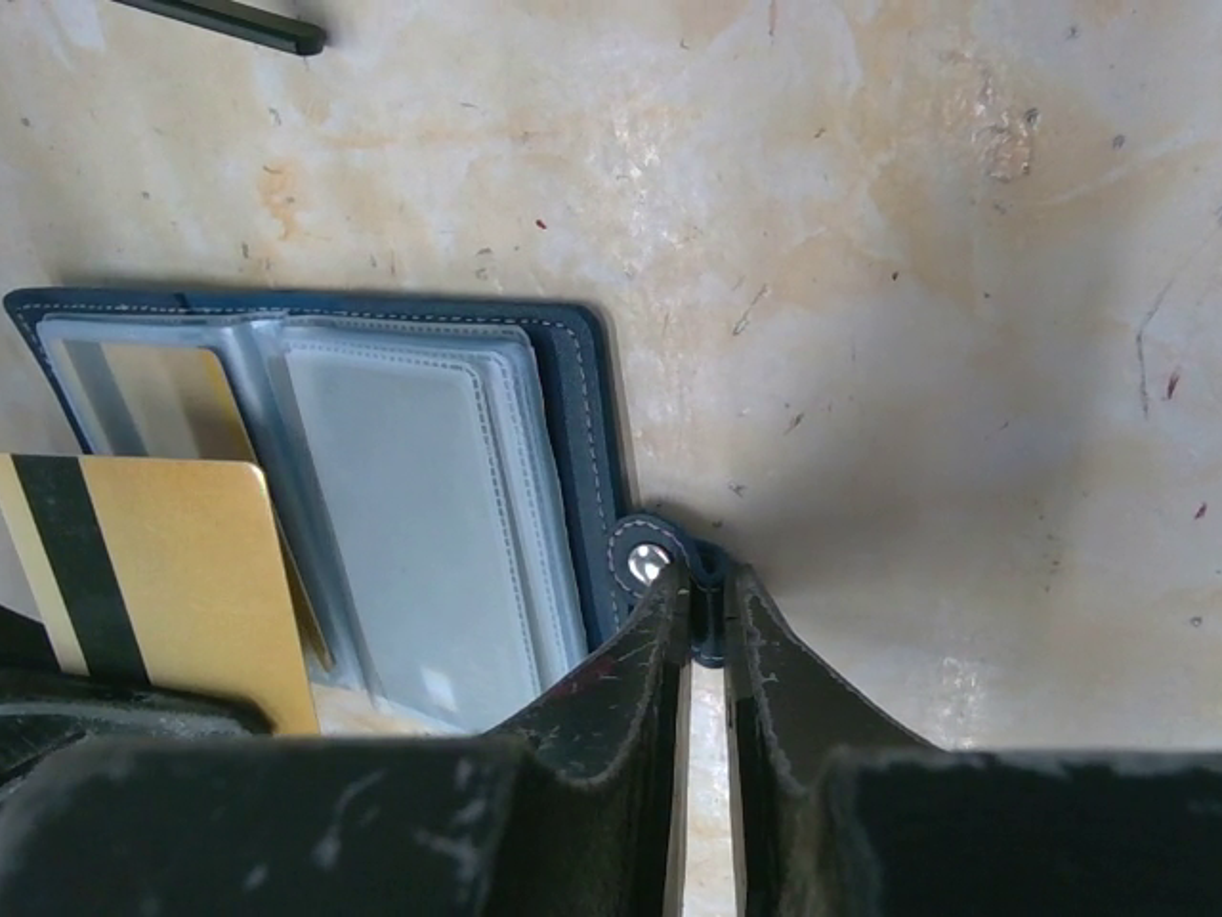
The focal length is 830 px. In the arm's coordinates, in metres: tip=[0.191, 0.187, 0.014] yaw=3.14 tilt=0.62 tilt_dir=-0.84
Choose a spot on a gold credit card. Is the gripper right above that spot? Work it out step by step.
Gold credit card: pixel (146, 533)
Spot straight below the gripper: (720, 568)
Offset right in the picture ≈ -0.115 m
Offset up in the picture ≈ -0.004 m
Picture right, in the arm's axes = (cos(yaw), sin(yaw)) = (cos(3.14), sin(3.14)) = (-1.000, 0.002)
Picture up, in the arm's axes = (-sin(yaw), cos(yaw)) = (-0.002, -1.000)
Move = offset right × picture right + offset up × picture up = -0.115 × (-1.000, 0.002) + (-0.004) × (-0.002, -1.000) = (0.115, 0.004) m
Goal = tip + move = (0.191, 0.187) + (0.115, 0.004) = (0.306, 0.191) m
Distance to move = √(0.115² + 0.004²) = 0.115 m
Lined up (within 0.02 m)? 0.115 ≥ 0.02, so no
